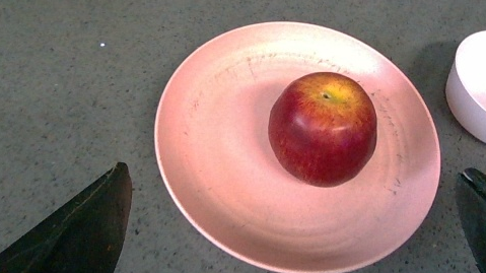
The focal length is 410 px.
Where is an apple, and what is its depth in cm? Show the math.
Position in the image: (324, 128)
Edge pixels: (284, 89), (363, 167)
Span in the image = √((363 - 284)² + (167 - 89)²) = 111 px
Actual span ≈ 7.7 cm
Depth = focal length · actual span / span in the image = 410 · 7.7 / 111 = 28.4 cm
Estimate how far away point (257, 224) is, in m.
0.296
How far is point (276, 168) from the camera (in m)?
0.323
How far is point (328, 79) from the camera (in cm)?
29.4
